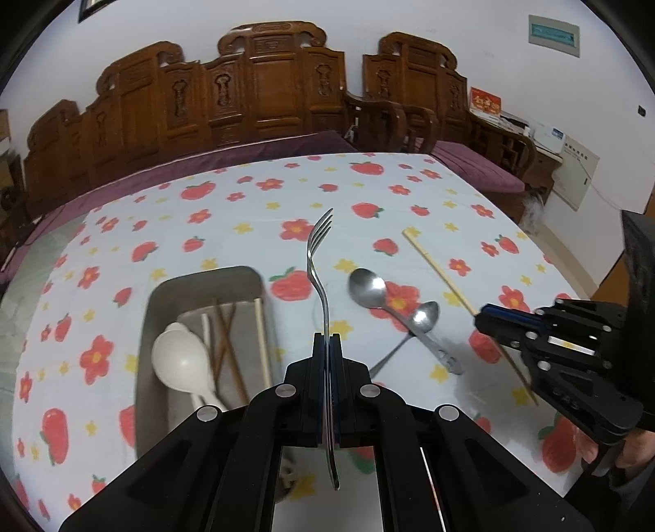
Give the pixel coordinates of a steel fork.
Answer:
(310, 261)

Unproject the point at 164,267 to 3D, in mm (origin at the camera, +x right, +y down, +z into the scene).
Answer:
(-235, -16, 311)

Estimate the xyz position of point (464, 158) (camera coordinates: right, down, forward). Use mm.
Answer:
(633, -553, 946)

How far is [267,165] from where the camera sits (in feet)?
1.780

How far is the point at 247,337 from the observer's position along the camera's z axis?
9.52 inches

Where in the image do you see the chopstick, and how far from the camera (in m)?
(433, 262), 0.329 m

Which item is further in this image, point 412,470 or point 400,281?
point 400,281

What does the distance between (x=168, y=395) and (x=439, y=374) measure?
0.878 feet

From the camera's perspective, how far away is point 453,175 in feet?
1.857

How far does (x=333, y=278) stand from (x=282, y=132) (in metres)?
1.041

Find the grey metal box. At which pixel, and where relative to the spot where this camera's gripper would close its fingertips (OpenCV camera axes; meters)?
(147,327), offset (-0.168, 0.012, 0.059)

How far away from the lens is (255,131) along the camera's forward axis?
3.327 feet

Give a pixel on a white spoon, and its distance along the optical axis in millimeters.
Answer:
[180,360], 196 millimeters

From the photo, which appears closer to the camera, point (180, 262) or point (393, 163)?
point (180, 262)

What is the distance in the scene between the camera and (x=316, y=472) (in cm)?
15.9

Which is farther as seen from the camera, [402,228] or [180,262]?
[402,228]

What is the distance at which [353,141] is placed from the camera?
996mm

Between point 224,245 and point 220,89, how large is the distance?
1045 millimetres

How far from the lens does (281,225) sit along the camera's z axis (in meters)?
0.375

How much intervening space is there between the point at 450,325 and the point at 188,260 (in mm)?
352

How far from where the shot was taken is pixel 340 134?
3.579 feet
